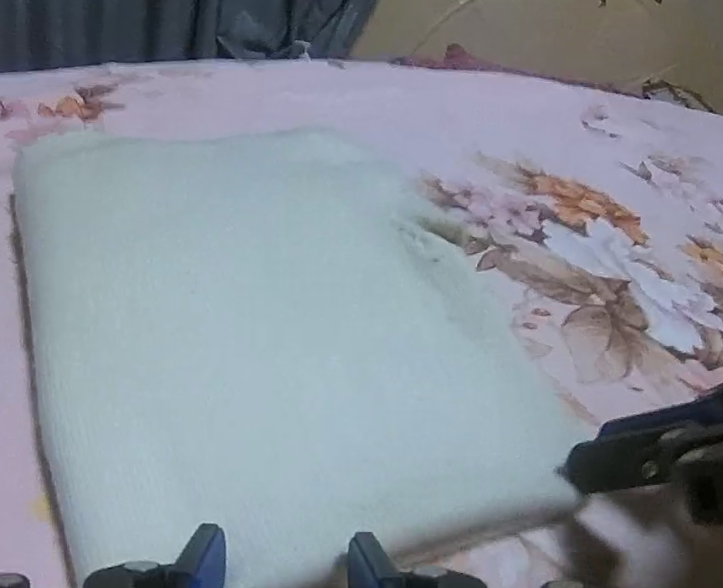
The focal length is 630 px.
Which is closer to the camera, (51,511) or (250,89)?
(51,511)

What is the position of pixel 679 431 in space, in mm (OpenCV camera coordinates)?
(98, 38, 168)

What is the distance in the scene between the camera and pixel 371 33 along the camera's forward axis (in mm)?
1722

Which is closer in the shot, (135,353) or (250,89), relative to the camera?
(135,353)

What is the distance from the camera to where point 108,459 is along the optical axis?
0.17 m

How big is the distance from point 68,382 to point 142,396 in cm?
2.7

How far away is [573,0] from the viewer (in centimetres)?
187.6

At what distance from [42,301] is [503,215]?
28.8 centimetres

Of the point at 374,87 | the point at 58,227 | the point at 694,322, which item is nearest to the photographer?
the point at 58,227

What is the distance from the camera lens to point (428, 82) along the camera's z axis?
0.64 metres

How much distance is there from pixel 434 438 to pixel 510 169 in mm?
323

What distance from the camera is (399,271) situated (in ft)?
0.86

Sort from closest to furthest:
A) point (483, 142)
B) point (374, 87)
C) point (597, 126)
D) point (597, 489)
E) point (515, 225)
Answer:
point (597, 489) < point (515, 225) < point (483, 142) < point (374, 87) < point (597, 126)

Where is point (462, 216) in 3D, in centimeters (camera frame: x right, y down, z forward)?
(6.4, -5.0, 38.8)

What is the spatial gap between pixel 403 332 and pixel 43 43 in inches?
60.15

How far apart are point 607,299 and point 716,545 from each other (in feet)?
0.54

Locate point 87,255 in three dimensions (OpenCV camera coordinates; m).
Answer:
(-0.112, -0.019, 0.239)

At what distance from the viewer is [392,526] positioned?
0.17 metres

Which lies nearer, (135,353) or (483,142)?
(135,353)

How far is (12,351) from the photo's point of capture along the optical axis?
21.6cm

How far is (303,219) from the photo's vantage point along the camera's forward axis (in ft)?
0.92

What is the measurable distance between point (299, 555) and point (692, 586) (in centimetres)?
15.0

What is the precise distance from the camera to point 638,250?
1.363 ft
